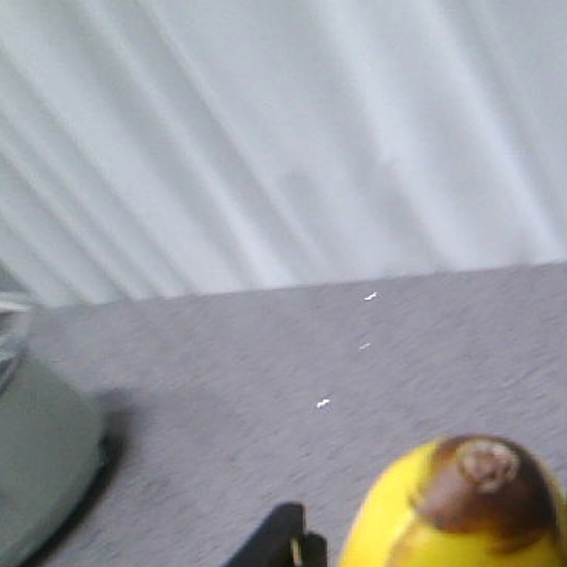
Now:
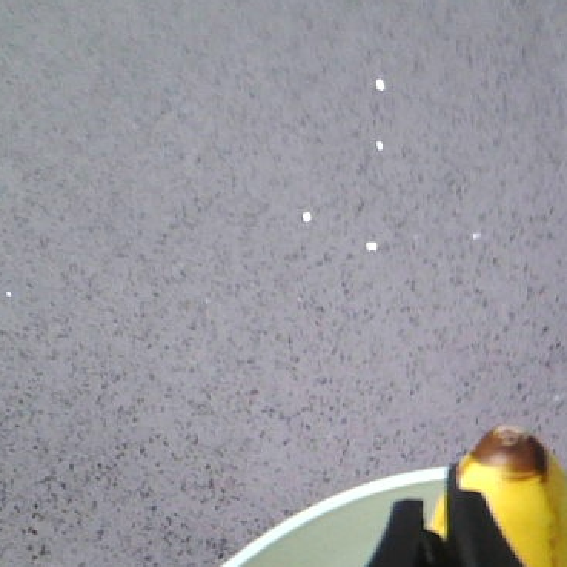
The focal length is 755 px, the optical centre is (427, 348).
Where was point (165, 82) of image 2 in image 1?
[530, 343]
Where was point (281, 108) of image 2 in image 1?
out of view
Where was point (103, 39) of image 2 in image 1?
[469, 311]
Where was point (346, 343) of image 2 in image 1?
out of view
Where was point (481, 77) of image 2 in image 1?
out of view
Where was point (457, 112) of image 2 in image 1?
out of view
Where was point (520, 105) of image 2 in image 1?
out of view
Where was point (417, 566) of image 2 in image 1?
on the gripper
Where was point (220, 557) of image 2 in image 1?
out of view
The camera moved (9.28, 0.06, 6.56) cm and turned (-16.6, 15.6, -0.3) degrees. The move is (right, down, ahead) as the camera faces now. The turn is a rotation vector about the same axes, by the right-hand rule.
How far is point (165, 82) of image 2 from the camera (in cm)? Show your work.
Match in image 1: (530, 343)
Lens distortion: small
Corrected for the turn = (530, 343) rotated by (16.6, -15.6, 0.3) degrees = (322, 116)
Disparity in x = 322 - 165 = 157 px
Pixels from centre = 322 - 427 = -105 px
Depth = (focal length * move right - pixels from centre * move ahead) / disparity = (755 * 9.28 - (-105) * 6.56) / 157 = (7006.4 - (-688.8)) / 157 = 7695.2 / 157 = 49.0 cm
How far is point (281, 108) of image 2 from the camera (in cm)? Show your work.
Match in image 1: out of view, so can't triangulate
Estimated depth: about 45.2 cm
